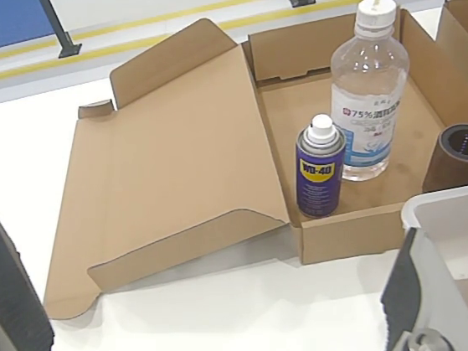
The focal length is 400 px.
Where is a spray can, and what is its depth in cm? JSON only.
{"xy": [319, 149], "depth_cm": 35.3}
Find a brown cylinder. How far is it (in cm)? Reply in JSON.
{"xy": [464, 155], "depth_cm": 37.4}
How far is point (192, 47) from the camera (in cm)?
54.7
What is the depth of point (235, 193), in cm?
39.2
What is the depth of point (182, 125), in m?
0.501
